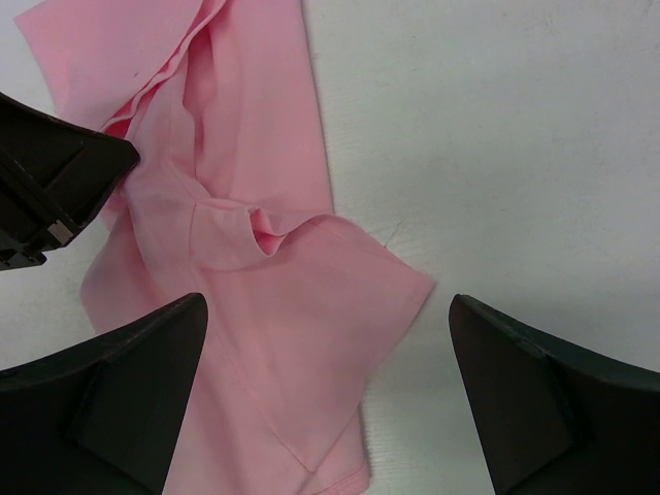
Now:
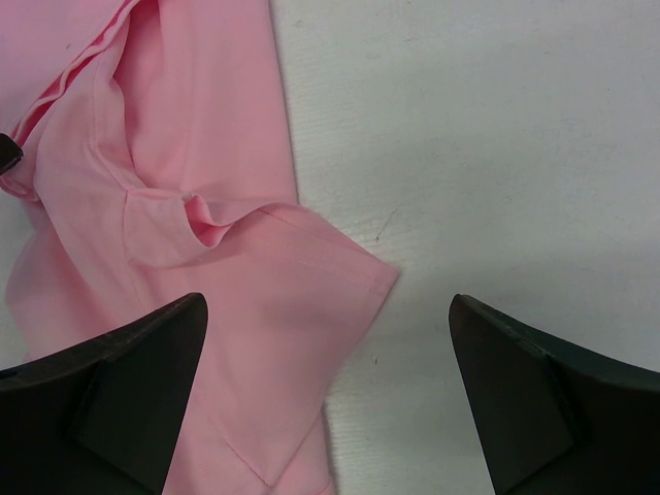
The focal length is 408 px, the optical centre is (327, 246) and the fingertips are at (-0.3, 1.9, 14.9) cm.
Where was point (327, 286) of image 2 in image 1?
[367, 293]
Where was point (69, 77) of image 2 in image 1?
[142, 100]
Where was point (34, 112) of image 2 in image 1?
[107, 129]
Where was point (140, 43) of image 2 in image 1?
[198, 71]
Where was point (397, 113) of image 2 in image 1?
[407, 135]
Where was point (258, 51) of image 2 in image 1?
[296, 80]
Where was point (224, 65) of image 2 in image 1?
[268, 91]
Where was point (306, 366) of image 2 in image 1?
[346, 367]
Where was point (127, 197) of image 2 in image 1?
[196, 206]
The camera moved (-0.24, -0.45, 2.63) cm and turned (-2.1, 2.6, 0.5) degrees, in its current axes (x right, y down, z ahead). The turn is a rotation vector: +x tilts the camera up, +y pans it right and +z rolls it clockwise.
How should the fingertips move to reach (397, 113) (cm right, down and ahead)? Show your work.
In image 1: (407, 135)
Lens distortion: small, but there's too little parallax to triangulate reliably
Depth ≈ 23.6 cm
Right of the camera = (x - centre x) × depth / focal length = (397 - 327) × 23.6 / 408 = 4.0 cm
Down from the camera = (y - centre y) × depth / focal length = (113 - 246) × 23.6 / 408 = -7.7 cm
Offset = (right, down, depth) - fingertips = (4.0, -7.7, 23.6) - (-0.3, 1.9, 14.9) = (4.3, -9.6, 8.7) cm
Between the fingers? no
